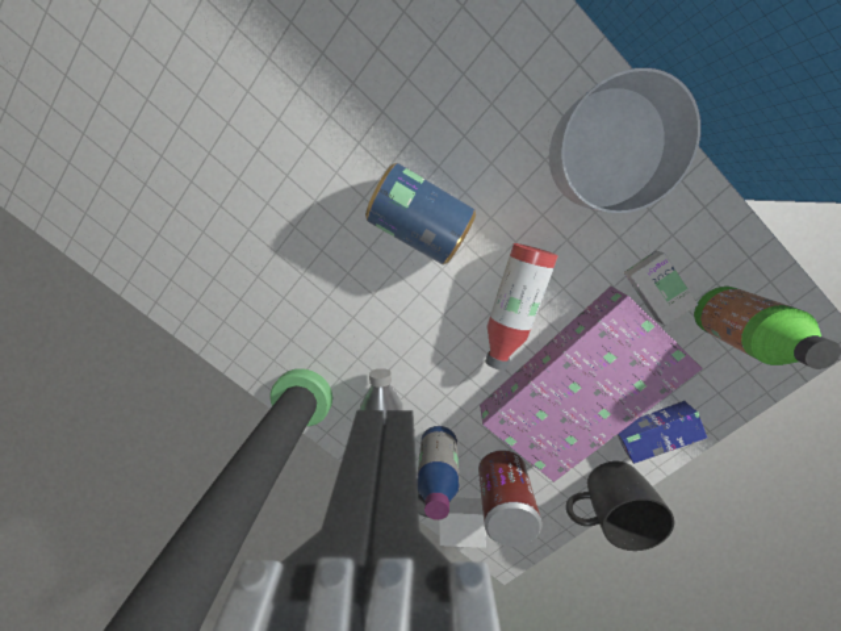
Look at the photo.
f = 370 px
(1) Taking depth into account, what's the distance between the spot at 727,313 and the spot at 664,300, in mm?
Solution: 64
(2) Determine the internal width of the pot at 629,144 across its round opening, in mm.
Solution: 130
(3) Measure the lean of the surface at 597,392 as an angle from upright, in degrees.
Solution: 90
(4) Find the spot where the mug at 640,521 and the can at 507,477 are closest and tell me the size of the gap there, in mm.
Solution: 60
